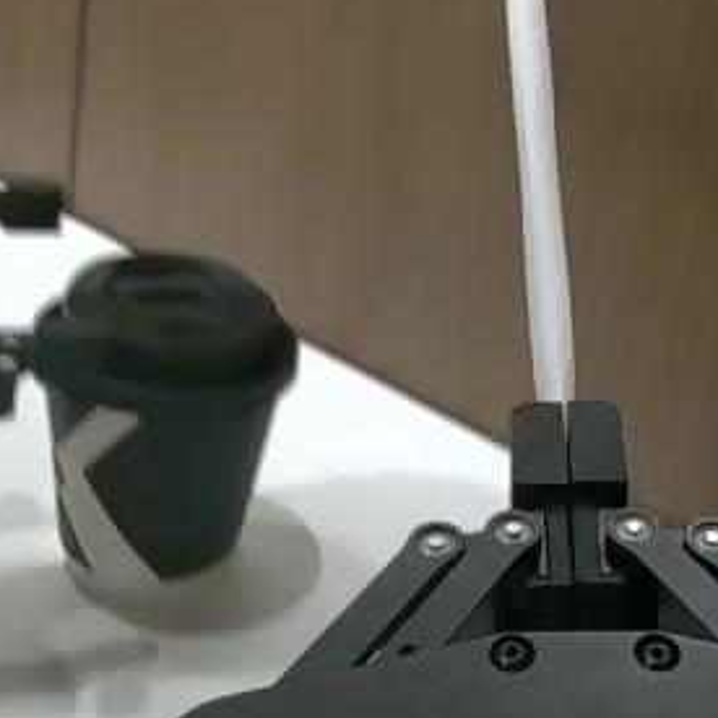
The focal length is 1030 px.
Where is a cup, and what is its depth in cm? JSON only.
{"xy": [157, 435], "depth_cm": 33.8}
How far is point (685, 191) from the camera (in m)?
0.445
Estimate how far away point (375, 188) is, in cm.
53.8
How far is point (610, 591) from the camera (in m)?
0.154
